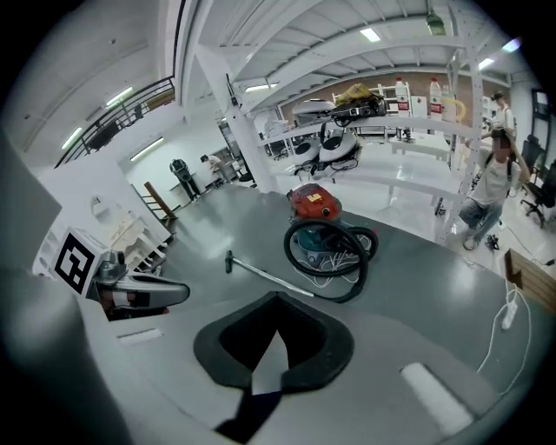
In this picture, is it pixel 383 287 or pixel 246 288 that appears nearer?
pixel 383 287

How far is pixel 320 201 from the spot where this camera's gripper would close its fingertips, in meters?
0.610

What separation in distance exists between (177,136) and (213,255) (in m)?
4.524

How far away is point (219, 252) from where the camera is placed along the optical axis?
1.332 m

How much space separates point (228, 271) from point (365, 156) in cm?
165.9

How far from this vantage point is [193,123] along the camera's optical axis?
131.97 inches

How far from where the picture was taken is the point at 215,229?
1.763 meters

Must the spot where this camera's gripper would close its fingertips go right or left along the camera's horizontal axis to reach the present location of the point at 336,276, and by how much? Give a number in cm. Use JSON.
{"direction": "right", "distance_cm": 36.4}

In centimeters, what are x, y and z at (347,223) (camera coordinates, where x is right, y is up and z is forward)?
(57.5, 1.3, 101.3)

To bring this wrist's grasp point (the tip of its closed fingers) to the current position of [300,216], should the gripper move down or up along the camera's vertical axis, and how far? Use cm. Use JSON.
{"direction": "up", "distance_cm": 9.9}

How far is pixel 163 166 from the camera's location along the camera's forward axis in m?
3.100

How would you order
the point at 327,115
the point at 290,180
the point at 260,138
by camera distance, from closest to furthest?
the point at 327,115
the point at 260,138
the point at 290,180

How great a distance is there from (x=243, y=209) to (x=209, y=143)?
383.1 cm

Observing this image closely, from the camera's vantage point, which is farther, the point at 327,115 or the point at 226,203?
the point at 226,203

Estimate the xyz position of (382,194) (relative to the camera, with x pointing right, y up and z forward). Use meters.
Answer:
(1.200, 0.359, 1.259)

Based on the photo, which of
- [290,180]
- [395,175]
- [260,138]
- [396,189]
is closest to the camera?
[395,175]

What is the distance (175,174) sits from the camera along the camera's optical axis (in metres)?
3.116

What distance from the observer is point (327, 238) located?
0.638 metres

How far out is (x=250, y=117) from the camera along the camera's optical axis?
1.367 metres

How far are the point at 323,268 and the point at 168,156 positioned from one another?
5.078m

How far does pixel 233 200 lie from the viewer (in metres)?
2.403

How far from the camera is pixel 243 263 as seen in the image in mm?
1071

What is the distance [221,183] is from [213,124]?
2361 millimetres

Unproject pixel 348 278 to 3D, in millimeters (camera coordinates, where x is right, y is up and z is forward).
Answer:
(421, -318, 700)

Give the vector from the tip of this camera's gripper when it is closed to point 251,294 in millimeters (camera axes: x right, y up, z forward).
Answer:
(-182, -428, 739)

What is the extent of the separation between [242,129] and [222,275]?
165.3 centimetres

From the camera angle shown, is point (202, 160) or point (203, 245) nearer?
point (203, 245)
